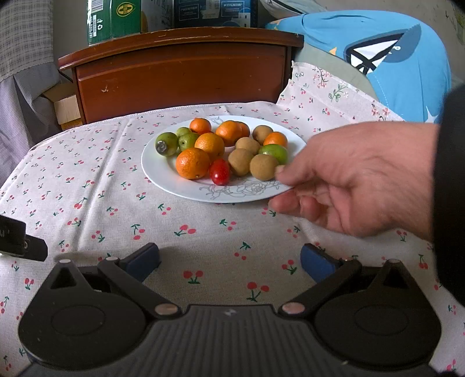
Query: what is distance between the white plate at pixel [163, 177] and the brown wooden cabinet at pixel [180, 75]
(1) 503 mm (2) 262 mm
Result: (2) 262 mm
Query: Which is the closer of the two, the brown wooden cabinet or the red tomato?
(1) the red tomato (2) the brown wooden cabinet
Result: (1) the red tomato
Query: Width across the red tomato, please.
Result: 20 mm
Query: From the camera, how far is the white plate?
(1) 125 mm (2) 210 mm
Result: (2) 210 mm
